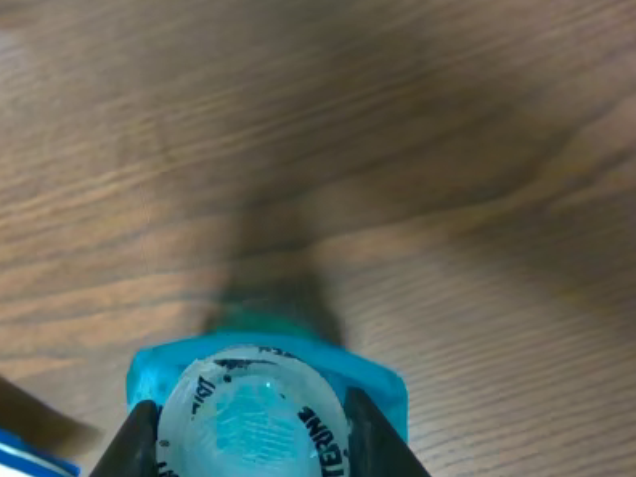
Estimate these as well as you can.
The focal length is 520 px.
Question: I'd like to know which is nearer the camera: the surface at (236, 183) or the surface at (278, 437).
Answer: the surface at (278, 437)

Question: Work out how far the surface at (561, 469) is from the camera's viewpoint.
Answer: ~9.8 in

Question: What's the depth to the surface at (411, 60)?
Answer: ~11.1 in

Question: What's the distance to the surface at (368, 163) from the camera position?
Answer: ~10.7 in

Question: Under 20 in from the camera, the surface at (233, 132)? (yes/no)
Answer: yes

